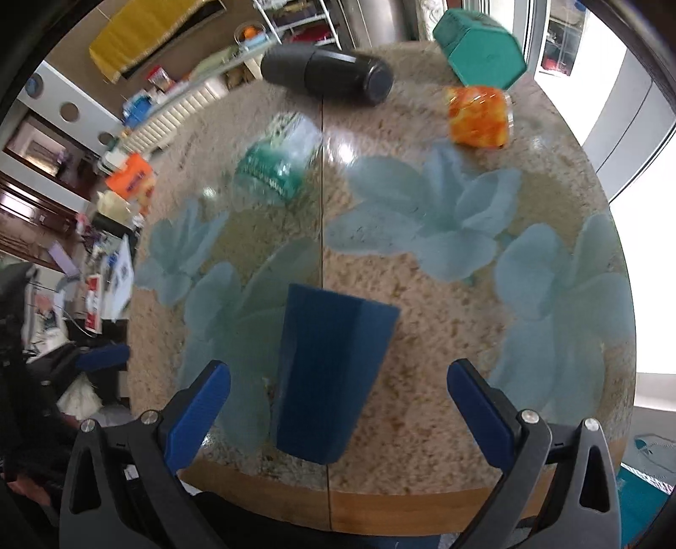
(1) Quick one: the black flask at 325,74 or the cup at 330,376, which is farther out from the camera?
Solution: the black flask
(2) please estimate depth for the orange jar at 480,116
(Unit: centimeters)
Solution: approximately 16.6 cm
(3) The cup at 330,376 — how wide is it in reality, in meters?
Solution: approximately 0.062 m
